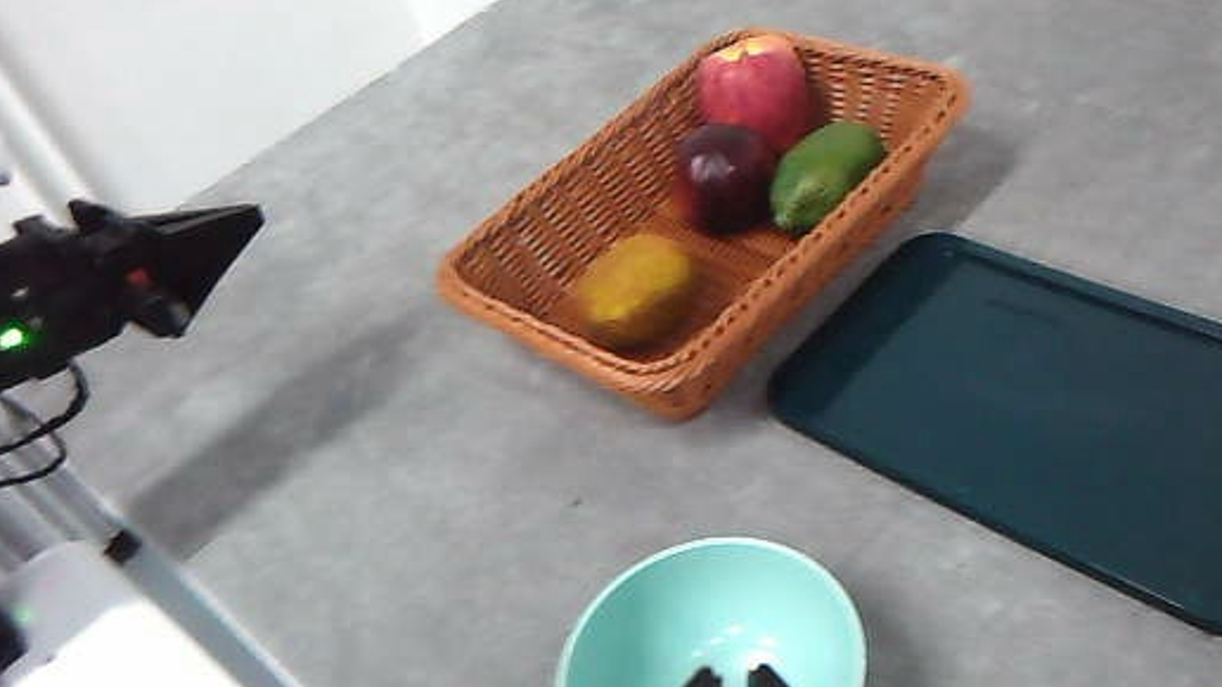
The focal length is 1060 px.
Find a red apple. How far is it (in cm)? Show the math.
Location: (749, 81)
Opposite edges: (699, 110), (805, 84)
Apparent span = sqrt((805 - 699)**2 + (110 - 84)**2) = 109 px
Actual span ~ 6.6 cm
Distance from the camera = focal length * actual span / apparent span = 1060 * 6.6 / 109 = 64.2 cm
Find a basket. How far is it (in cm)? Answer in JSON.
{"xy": [507, 275], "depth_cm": 61.9}
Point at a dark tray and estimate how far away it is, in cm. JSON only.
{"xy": [1175, 453], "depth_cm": 49.4}
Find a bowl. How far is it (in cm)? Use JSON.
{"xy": [735, 607], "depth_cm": 45.0}
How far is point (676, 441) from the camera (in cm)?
56.2
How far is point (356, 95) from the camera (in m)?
0.87
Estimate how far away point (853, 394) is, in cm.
55.6
